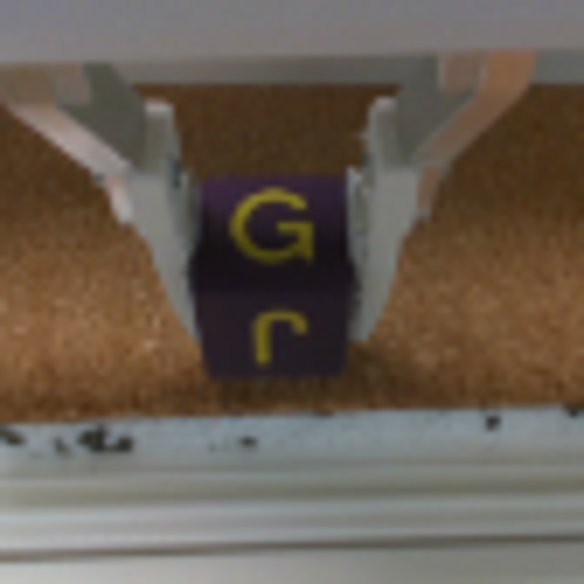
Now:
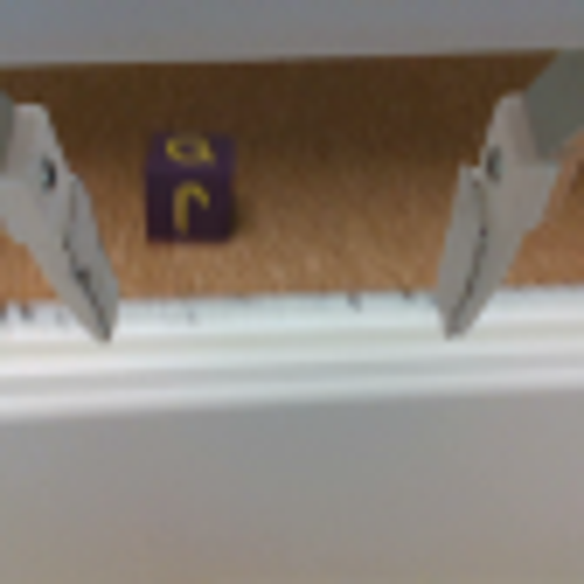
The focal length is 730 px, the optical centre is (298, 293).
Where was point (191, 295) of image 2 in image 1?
[243, 407]
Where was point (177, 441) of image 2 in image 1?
out of view
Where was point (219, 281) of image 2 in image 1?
[284, 385]
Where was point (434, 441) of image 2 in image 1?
out of view
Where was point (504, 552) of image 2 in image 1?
out of view
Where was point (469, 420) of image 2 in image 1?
out of view
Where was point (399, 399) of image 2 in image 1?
out of view
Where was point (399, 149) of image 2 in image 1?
[527, 202]
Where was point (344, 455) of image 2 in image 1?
out of view
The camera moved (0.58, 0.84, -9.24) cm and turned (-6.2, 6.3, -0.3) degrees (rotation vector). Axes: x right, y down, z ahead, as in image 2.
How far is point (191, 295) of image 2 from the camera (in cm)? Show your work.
In image 1: (243, 407)
Lens distortion: small
Corrected for the turn = (243, 407) rotated by (6.2, -6.3, 0.3) degrees = (162, 328)
Disparity in y = 328 − 295 = 33 px
Pixels from centre = 328 − 293 = 35 px
Depth = (focal length × move down − pixels from centre × move ahead) ÷ disparity = (730 × 0.84 − 35 × (-9.24)) ÷ 33 = (613.2 − (-323.4)) ÷ 33 = 936.6 ÷ 33 = 28.4 cm
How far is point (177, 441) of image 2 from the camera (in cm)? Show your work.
In image 1: out of view, so can't triangulate
Depth by eye ≈ 25.6 cm
